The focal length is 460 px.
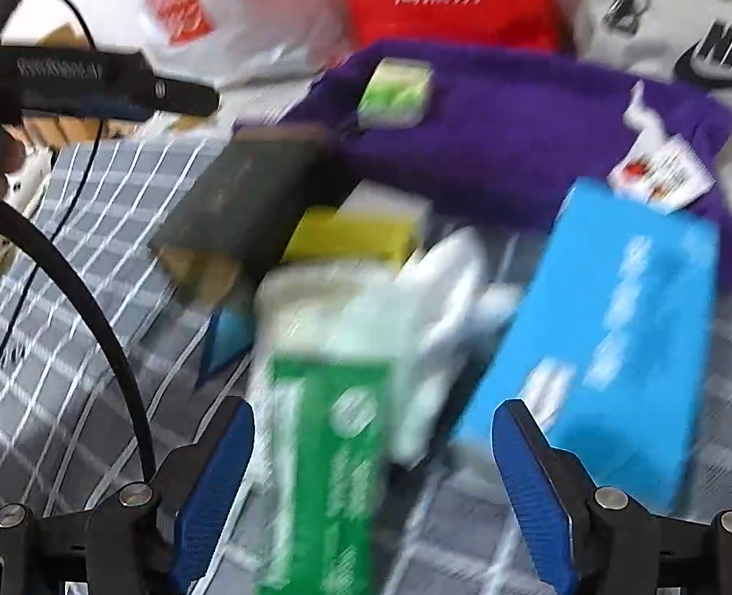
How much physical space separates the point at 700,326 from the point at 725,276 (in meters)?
0.103

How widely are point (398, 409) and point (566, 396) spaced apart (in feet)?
0.220

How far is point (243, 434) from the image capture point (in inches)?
4.24

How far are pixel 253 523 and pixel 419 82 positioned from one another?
1.175ft

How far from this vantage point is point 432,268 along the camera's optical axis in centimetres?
19.2

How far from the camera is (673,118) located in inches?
11.59

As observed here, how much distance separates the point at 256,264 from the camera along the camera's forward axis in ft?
0.805

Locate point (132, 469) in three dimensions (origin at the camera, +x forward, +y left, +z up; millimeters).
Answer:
(227, 136, -100)

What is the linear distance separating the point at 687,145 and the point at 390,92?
0.247m

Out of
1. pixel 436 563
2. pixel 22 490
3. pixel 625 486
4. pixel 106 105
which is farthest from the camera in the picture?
pixel 22 490

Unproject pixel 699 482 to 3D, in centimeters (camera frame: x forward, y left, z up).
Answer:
(15.9, -15.7, -8.8)

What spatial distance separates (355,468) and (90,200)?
0.421 m

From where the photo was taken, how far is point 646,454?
0.131 metres

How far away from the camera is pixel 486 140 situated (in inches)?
13.36

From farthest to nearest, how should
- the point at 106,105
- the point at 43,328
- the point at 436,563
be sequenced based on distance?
the point at 43,328 → the point at 436,563 → the point at 106,105

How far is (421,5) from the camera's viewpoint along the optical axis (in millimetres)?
397

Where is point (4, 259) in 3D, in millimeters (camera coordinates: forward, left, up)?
(916, 951, 94)

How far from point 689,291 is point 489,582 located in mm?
153

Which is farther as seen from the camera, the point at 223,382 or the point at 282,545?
the point at 223,382

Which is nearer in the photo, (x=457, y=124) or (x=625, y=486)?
(x=625, y=486)

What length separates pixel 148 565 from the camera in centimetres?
6.0

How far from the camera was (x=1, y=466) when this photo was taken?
24.5 cm

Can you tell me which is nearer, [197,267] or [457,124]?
[197,267]
